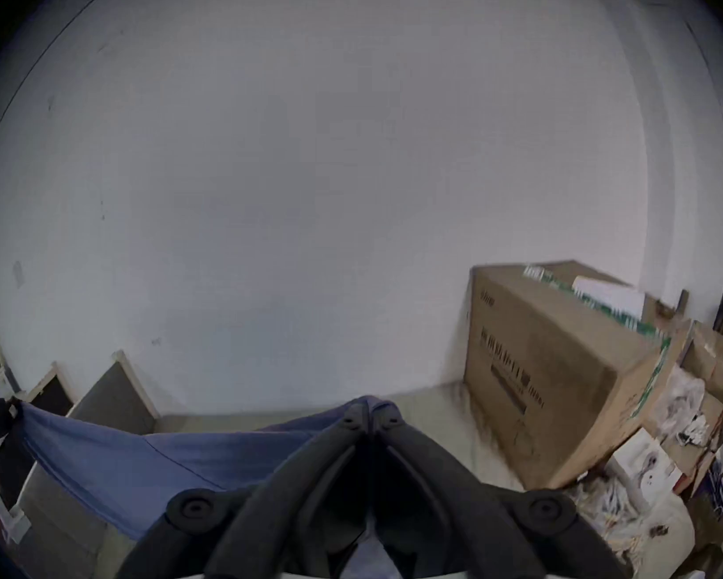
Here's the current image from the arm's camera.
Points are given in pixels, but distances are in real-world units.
Judging from the image, how far is the spot at (358, 203) from the spot at (237, 375)?
=> 76.6 cm.
Determine whether the box at (557, 376) is located at a distance greater than 90 cm from the camera.
=> No.
Tell me the distance from the viewpoint to the spot at (184, 322).
=> 77.5 cm.
